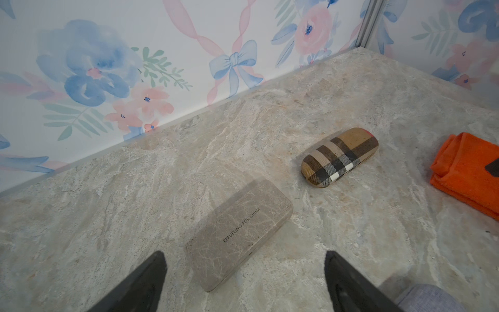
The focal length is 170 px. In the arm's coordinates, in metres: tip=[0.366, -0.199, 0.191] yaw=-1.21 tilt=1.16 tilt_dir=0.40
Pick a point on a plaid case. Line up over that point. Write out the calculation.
Plaid case: pixel (343, 152)
Spot straight below the gripper: (258, 290)
Offset right in the picture ≈ 0.163 m
Offset up in the picture ≈ 0.185 m
Picture right, in the arm's axes = (cos(yaw), sin(yaw)) = (cos(-1.21), sin(-1.21)) = (0.353, -0.936)
Picture up, in the arm's axes = (-sin(yaw), cos(yaw)) = (0.936, 0.353)
Move = offset right × picture right + offset up × picture up = 0.163 × (0.353, -0.936) + 0.185 × (0.936, 0.353) = (0.231, -0.087) m
New position = tip + move = (0.366, -0.199) + (0.231, -0.087) = (0.597, -0.286) m
Length of the move = √(0.231² + (-0.087)²) = 0.247 m
Lined up before moving (within 0.02 m)? 0.247 ≥ 0.02, so no
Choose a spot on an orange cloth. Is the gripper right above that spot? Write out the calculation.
Orange cloth: pixel (453, 169)
Spot straight below the gripper: (258, 290)
Offset right in the picture ≈ 0.322 m
Offset up in the picture ≈ 0.145 m
Picture right, in the arm's axes = (cos(yaw), sin(yaw)) = (cos(-1.21), sin(-1.21)) = (0.353, -0.936)
Picture up, in the arm's axes = (-sin(yaw), cos(yaw)) = (0.936, 0.353)
Move = offset right × picture right + offset up × picture up = 0.322 × (0.353, -0.936) + 0.145 × (0.936, 0.353) = (0.249, -0.250) m
New position = tip + move = (0.366, -0.199) + (0.249, -0.250) = (0.615, -0.449) m
Length of the move = √(0.249² + (-0.250)²) = 0.353 m
Lined up (within 0.02 m)? 0.353 ≥ 0.02, so no
